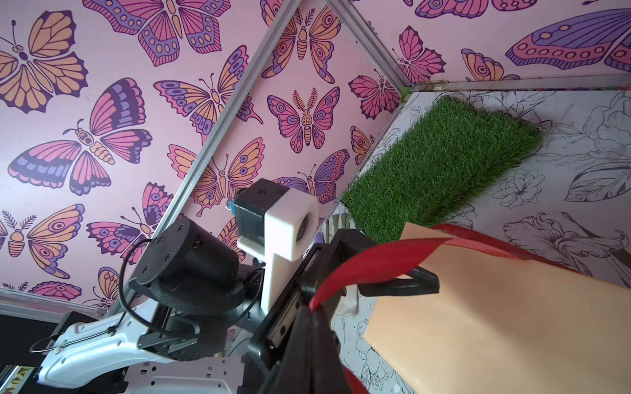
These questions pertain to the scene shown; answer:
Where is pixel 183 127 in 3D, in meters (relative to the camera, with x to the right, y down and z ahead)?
(-0.318, -0.153, 0.558)

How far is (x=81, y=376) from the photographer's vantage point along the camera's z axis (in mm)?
257

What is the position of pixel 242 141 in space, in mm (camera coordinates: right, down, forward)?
(-187, -134, 610)

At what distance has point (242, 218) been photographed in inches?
5.82

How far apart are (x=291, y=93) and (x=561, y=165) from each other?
552mm

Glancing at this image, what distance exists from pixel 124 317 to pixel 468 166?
0.548 metres

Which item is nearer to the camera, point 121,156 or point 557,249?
point 557,249

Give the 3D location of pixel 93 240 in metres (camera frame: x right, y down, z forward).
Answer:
(-0.568, 0.116, 0.581)

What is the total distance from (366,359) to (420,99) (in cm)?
59.7

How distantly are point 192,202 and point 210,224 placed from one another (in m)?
0.081

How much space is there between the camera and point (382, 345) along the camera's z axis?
0.782ft

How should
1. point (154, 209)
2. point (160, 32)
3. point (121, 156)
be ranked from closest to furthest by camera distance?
point (160, 32)
point (121, 156)
point (154, 209)

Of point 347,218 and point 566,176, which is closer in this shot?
point 566,176

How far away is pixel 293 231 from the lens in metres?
0.127

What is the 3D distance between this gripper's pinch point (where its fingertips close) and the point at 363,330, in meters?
0.425

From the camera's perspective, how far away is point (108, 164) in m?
0.537

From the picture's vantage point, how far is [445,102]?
19.40 inches

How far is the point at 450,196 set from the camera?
39.8 cm

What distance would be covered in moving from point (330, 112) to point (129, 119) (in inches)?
20.03

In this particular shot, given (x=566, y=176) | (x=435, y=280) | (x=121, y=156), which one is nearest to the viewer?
(x=435, y=280)

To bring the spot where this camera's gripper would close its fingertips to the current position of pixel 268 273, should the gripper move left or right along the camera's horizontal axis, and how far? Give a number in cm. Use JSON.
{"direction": "left", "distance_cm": 3.0}

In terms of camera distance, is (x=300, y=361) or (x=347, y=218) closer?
(x=300, y=361)

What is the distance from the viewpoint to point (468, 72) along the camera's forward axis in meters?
0.511

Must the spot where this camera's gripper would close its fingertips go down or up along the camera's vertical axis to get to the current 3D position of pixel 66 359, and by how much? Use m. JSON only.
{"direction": "down", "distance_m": 0.125}

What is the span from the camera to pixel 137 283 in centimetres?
18.0

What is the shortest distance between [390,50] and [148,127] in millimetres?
661

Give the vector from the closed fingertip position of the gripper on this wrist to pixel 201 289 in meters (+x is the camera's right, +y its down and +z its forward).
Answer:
(-0.087, 0.022, 0.082)
